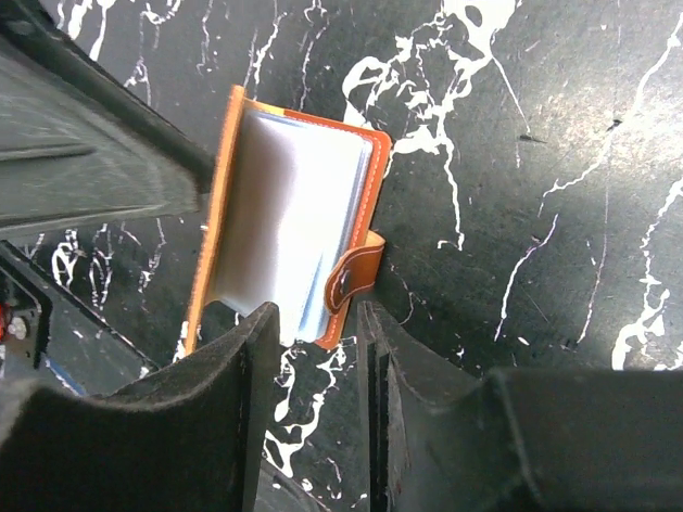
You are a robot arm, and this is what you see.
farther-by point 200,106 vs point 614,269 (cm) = 8.4
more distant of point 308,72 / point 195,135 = point 195,135
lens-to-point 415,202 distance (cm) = 18.0
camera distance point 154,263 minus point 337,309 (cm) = 8.6
